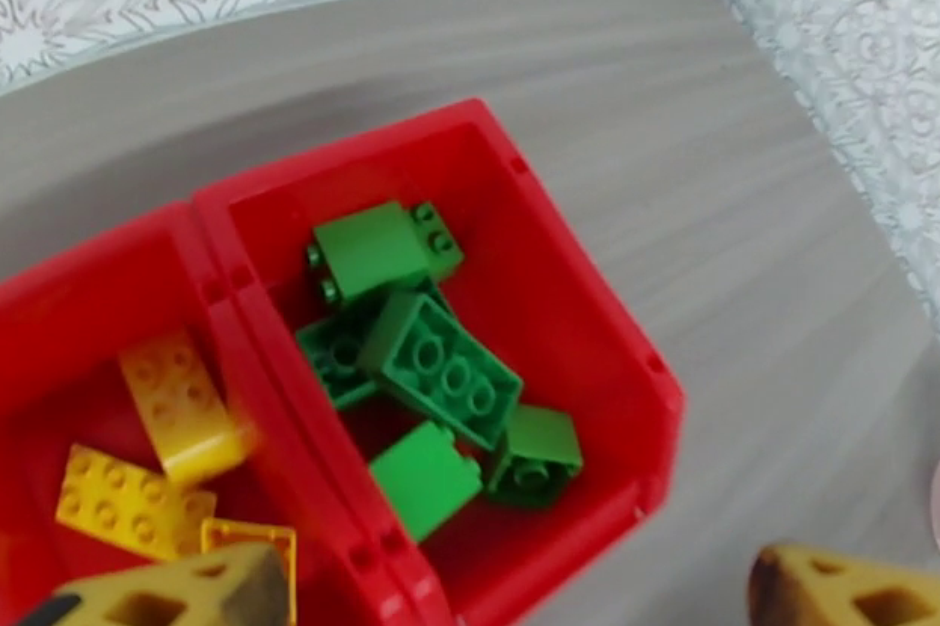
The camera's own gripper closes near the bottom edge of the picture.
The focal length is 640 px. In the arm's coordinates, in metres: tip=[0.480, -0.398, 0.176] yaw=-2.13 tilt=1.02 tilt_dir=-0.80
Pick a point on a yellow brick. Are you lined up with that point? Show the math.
Yellow brick: at (113, 503)
Spot straight below the gripper: (399, 590)
Error right in the image ≈ -0.098 m
Error up in the image ≈ 0.017 m
Image right, in the arm's axes = (cos(yaw), sin(yaw)) = (cos(-2.13), sin(-2.13)) = (-0.531, -0.848)
Image up, in the arm's axes = (-sin(yaw), cos(yaw)) = (0.848, -0.531)
Move = error right * image right + error up * image up = -0.098 * (-0.531, -0.848) + 0.017 * (0.848, -0.531) = (0.066, 0.074) m
New position = tip + move = (0.480, -0.398) + (0.066, 0.074) = (0.546, -0.324) m
Length of the move = sqrt(0.066^2 + 0.074^2) = 0.099 m
Lined up (within 0.02 m)? 0.099 >= 0.02, so no
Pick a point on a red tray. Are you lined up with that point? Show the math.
Red tray: at (524, 291)
Spot straight below the gripper: (399, 590)
Error right in the image ≈ 0.054 m
Error up in the image ≈ 0.122 m
Image right, in the arm's axes = (cos(yaw), sin(yaw)) = (cos(-2.13), sin(-2.13)) = (-0.531, -0.848)
Image up, in the arm's axes = (-sin(yaw), cos(yaw)) = (0.848, -0.531)
Move = error right * image right + error up * image up = 0.054 * (-0.531, -0.848) + 0.122 * (0.848, -0.531) = (0.075, -0.111) m
New position = tip + move = (0.480, -0.398) + (0.075, -0.111) = (0.555, -0.509) m
Length of the move = sqrt(0.075^2 + (-0.111)^2) = 0.134 m
Lined up (within 0.02 m)? 0.134 >= 0.02, so no
